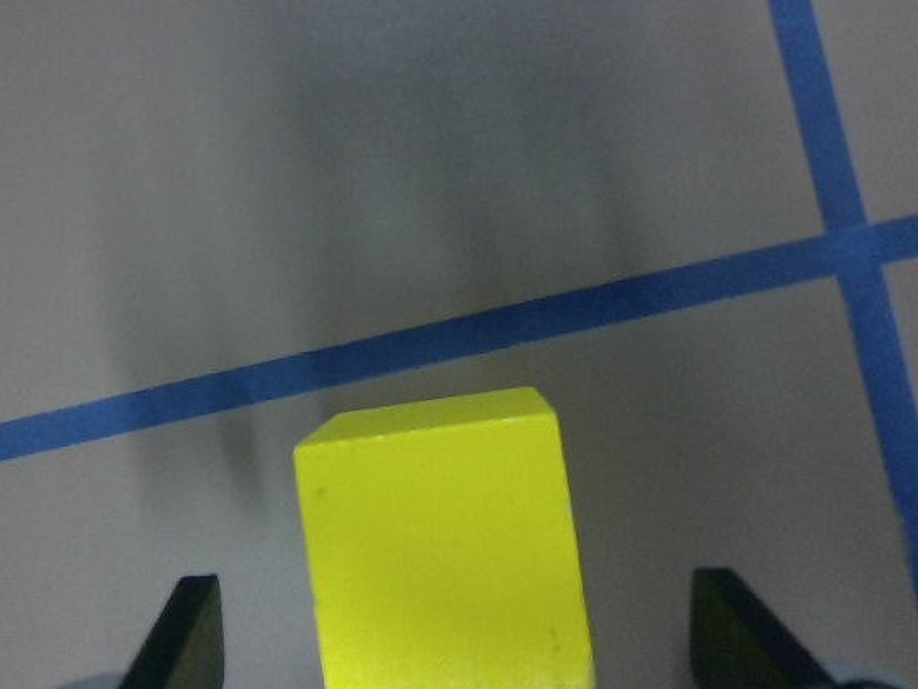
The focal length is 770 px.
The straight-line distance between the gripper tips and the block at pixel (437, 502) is 3.0 centimeters.
